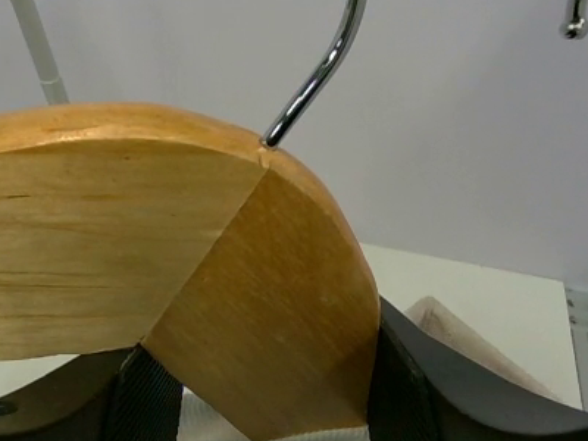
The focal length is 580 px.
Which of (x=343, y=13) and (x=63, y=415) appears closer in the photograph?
(x=63, y=415)

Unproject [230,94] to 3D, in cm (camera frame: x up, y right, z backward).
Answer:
(16.2, -8.3, -74.4)

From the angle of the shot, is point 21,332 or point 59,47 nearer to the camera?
point 21,332

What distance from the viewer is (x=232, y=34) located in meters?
0.682

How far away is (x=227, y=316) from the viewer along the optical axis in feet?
0.326

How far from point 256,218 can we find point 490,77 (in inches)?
24.94

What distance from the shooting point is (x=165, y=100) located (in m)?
0.770

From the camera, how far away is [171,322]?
0.321ft

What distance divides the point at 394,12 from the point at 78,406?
0.620 metres

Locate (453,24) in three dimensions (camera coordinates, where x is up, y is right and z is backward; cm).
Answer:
(21.0, 17.1, -62.3)

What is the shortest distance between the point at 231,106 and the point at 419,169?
26.1cm

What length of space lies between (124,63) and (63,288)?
712 millimetres

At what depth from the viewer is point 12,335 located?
0.090 meters

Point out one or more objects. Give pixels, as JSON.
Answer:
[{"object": "hanger", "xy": [78, 234]}]

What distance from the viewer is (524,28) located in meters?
0.611

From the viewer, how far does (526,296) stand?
0.832 m

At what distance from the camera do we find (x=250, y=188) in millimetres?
84
